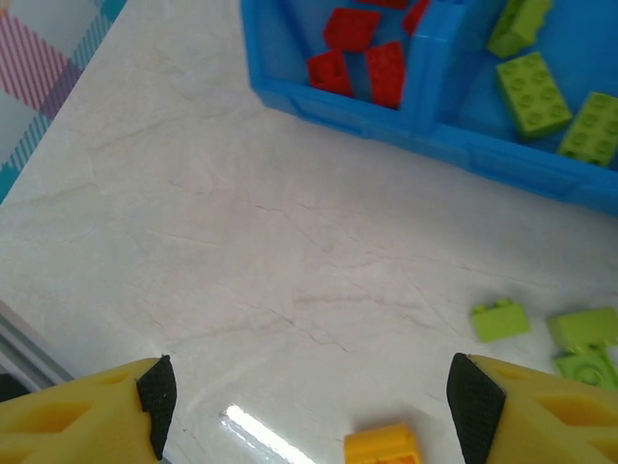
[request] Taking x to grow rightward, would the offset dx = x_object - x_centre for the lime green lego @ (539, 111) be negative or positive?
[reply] positive
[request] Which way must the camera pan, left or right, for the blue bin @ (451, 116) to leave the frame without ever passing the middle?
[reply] left
